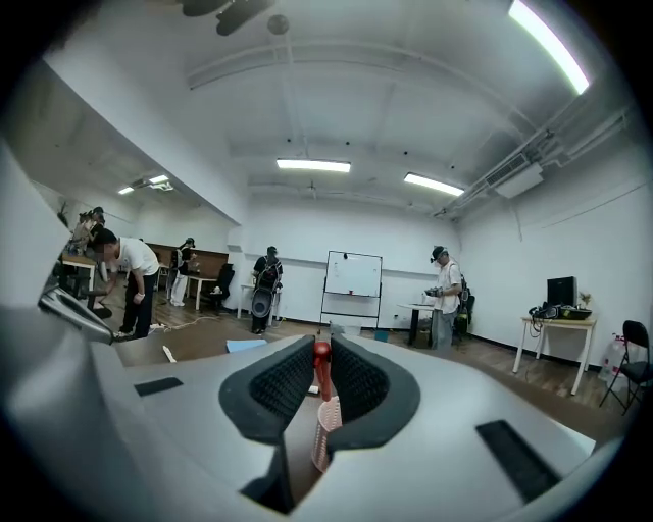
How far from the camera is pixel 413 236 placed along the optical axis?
3.524 metres

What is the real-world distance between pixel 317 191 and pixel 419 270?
3.075 metres

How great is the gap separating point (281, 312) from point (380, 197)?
3485mm

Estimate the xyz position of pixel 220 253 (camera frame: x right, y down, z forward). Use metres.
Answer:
(-2.659, -0.130, 3.513)

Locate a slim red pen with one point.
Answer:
[321, 364]

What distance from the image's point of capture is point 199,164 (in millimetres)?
1863

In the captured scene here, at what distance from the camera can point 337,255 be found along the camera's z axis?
3.264 meters

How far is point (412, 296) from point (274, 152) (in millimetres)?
4262

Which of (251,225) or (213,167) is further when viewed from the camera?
(251,225)

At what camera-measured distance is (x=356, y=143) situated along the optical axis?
2333mm

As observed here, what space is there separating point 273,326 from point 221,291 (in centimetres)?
143.2

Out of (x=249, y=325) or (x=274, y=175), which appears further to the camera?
(x=274, y=175)

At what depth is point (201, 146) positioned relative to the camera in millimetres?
1777

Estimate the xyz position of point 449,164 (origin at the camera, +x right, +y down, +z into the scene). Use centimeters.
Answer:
(238.7, -180.1, 220.3)

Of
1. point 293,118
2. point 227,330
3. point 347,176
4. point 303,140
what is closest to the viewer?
point 227,330

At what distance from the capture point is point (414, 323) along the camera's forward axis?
259.6cm

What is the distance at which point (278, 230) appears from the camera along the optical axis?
11.832ft

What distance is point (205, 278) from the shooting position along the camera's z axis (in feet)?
9.861
